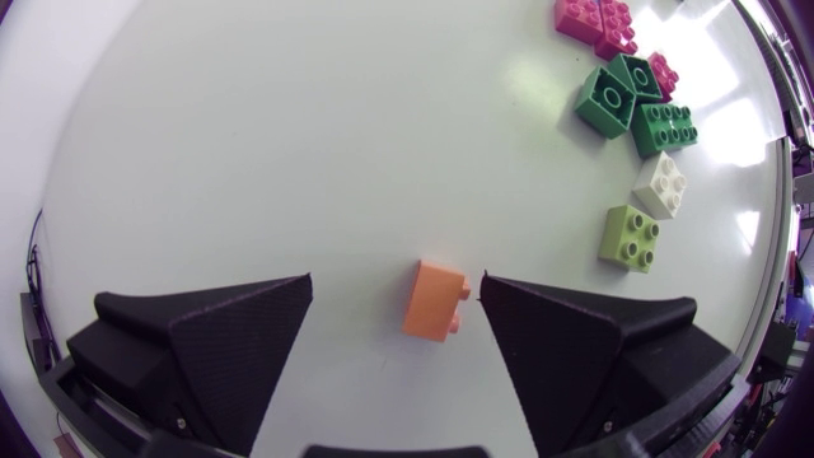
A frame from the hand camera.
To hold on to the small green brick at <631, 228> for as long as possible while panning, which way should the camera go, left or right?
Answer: right
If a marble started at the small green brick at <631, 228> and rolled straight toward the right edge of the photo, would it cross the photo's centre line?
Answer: no
